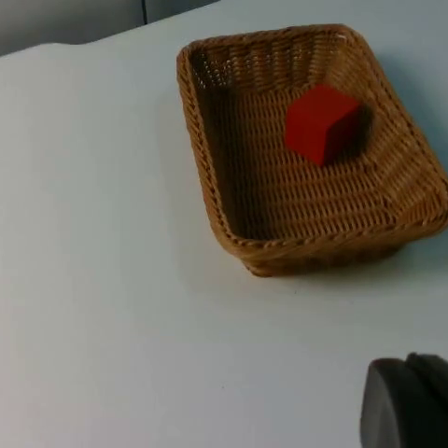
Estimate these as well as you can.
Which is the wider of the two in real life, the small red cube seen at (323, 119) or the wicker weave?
The wicker weave
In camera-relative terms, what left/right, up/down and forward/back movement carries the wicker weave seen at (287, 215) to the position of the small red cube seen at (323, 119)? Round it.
Right 0.03 m / up 0.09 m / forward 0.01 m
